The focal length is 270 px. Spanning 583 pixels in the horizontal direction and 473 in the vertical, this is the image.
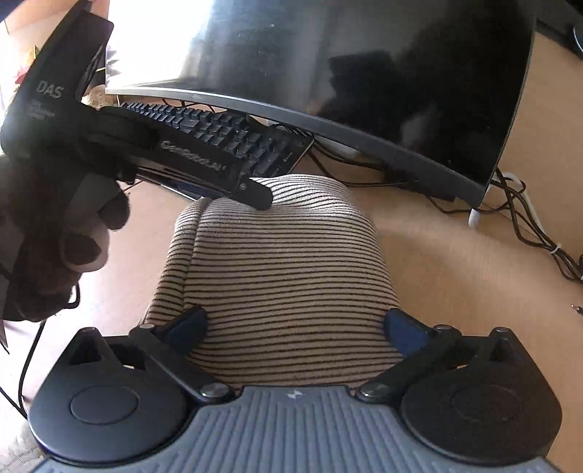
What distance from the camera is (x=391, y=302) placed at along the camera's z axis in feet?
0.455

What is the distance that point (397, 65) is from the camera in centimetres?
16.4

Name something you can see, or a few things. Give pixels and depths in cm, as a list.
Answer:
- striped garment (281, 269): 14.0 cm
- wooden tabletop (456, 262): 25.6 cm
- curved monitor (364, 72): 18.2 cm

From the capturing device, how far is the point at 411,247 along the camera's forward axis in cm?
26.5

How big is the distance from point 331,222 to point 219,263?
0.070m

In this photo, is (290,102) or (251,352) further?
(290,102)

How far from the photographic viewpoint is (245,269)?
139 mm

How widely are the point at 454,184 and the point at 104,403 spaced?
0.776 feet

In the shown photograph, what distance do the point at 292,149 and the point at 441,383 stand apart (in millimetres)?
281

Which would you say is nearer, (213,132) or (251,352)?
(251,352)

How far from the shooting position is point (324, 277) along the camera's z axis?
0.139 meters

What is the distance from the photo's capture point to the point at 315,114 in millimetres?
229

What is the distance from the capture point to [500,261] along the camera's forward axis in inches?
10.30

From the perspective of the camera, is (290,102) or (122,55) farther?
(122,55)

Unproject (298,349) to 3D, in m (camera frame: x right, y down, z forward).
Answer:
(-0.001, 0.044, 0.112)

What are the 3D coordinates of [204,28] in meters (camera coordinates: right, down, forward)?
(-0.115, -0.264, 0.228)

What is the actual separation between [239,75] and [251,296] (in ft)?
0.809

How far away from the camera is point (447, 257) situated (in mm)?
260
